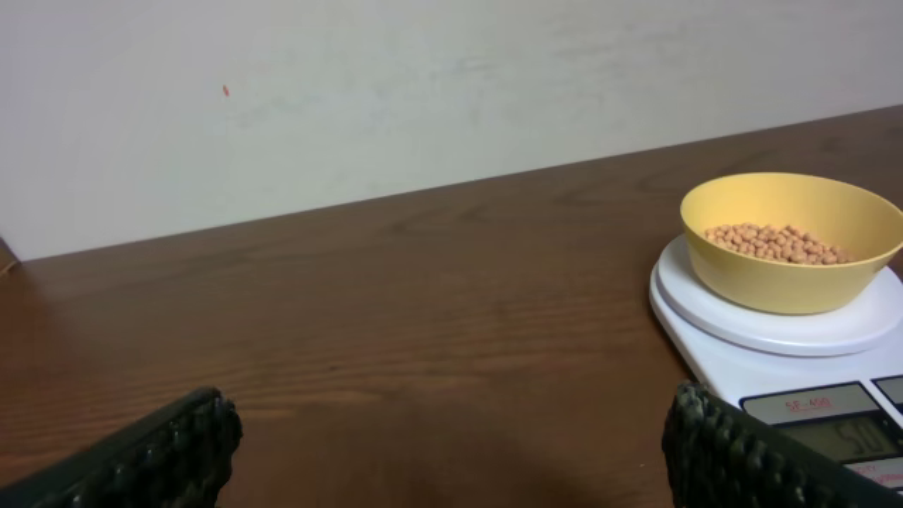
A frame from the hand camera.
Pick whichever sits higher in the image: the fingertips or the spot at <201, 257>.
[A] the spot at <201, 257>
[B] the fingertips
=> A
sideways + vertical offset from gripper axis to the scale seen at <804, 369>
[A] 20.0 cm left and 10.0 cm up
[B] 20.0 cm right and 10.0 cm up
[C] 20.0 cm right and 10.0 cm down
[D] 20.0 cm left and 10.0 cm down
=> C
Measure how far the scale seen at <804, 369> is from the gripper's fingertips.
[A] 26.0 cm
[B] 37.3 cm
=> A
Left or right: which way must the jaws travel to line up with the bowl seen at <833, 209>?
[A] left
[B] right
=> B
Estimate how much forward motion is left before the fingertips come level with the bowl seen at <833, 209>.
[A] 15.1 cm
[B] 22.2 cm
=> B
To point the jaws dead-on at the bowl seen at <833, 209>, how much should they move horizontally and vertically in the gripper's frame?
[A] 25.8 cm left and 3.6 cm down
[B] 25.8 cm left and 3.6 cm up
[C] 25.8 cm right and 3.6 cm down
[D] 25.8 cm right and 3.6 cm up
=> C
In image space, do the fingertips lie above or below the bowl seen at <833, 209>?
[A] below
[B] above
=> A
